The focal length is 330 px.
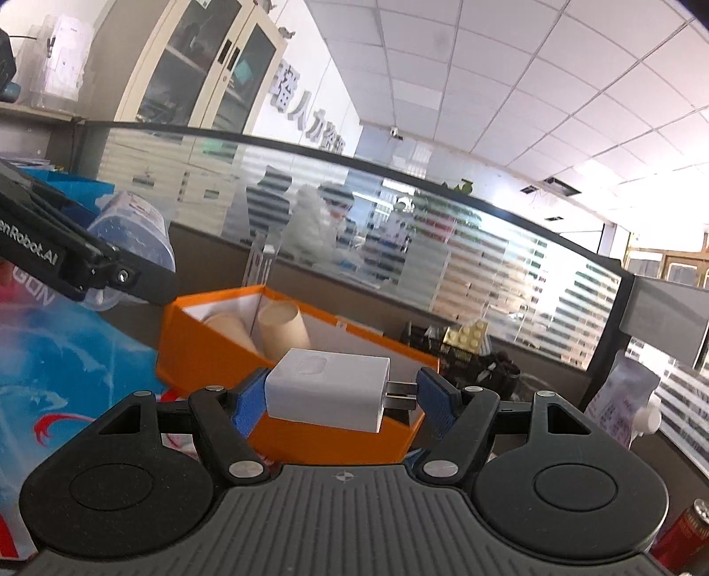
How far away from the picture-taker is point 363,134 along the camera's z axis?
4653 mm

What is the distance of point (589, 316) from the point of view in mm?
496

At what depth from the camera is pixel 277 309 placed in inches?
16.08

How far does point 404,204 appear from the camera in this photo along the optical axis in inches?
21.52

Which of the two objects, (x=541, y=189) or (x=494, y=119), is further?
(x=541, y=189)

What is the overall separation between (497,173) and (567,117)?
2.410m

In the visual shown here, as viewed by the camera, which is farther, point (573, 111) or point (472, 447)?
point (573, 111)

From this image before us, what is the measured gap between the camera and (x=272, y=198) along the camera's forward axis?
1.952ft

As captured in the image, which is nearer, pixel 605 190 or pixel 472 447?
pixel 472 447

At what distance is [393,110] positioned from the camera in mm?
3795

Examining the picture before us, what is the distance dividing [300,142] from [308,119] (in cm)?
25.1

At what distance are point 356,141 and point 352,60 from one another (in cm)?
198.6

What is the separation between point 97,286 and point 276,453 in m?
0.236

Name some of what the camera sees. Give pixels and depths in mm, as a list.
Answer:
- white rectangular wall charger [328, 395]: 120 mm

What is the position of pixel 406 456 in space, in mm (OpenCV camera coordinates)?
(76, 190, 350)

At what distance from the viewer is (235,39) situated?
983mm

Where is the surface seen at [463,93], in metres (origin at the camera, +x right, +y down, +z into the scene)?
(1.198, -1.981, 2.671)

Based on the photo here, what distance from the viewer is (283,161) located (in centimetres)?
58.0
